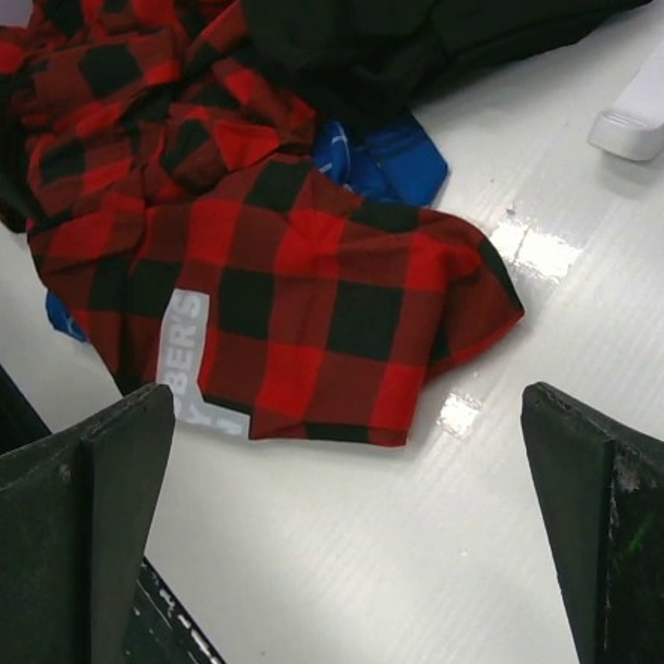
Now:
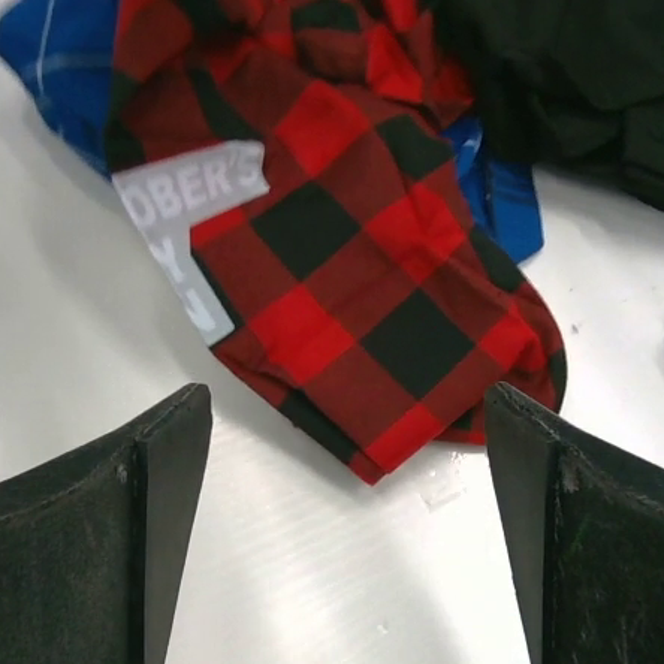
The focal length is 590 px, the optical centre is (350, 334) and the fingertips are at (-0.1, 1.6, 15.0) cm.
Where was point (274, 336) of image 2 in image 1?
[275, 397]
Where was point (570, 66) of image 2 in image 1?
[365, 24]
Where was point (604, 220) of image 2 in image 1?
[494, 102]
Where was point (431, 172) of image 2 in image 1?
[298, 195]
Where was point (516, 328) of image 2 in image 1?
[425, 252]
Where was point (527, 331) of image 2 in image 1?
[437, 247]
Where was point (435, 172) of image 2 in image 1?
[301, 192]
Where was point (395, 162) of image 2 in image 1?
[270, 210]
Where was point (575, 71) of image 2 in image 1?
[371, 24]
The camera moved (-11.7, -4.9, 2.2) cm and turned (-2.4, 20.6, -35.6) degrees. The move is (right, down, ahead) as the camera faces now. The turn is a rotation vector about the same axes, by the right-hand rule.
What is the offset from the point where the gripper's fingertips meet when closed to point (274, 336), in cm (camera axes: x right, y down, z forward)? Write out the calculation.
Same point in image 1: (275, 397)
Lens distortion: small
Corrected for the turn = (275, 397) rotated by (2.4, -20.6, 35.6) degrees = (34, 248)
Parallax in x = 34 - 274 = -240 px
Pixels from centre = 34 - 350 = -316 px
Depth = (focal length * move right - pixels from centre * move ahead) / parallax = (590 * (-11.7) - (-316) * 2.2) / (-240) = (-6903 - (-695.2)) / (-240) = -6207.8 / (-240) = 25.9 cm
Right of the camera = (x - centre x) * depth / focal length = (274 - 350) * 25.9 / 590 = -3.3 cm
Down from the camera = (y - centre y) * depth / focal length = (336 - 334) * 25.9 / 590 = 0.1 cm
Offset = (right, down, depth) - fingertips = (-3.3, 0.1, 25.9) - (-0.1, 1.6, 15.0) = (-3.2, -1.5, 10.9) cm
Is that point where the fingertips would close? no
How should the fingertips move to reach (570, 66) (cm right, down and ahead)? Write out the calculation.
Same point in image 1: (365, 24)
Lens distortion: small
Corrected for the turn = (365, 24) rotated by (2.4, -20.6, 35.6) degrees = (353, -2)
Parallax in x = 353 - 570 = -217 px
Pixels from centre = 353 - 350 = 3 px
Depth = (focal length * move right - pixels from centre * move ahead) / parallax = (590 * (-11.7) - 3 * 2.2) / (-217) = (-6903 - 6.6) / (-217) = -6909.6 / (-217) = 31.8 cm
Right of the camera ≈ 12.0 cm
Down from the camera ≈ -14.6 cm
Offset = (right, down, depth) - fingertips = (12.0, -14.6, 31.8) - (-0.1, 1.6, 15.0) = (12.1, -16.2, 16.8) cm
Is that point where the fingertips would close? no
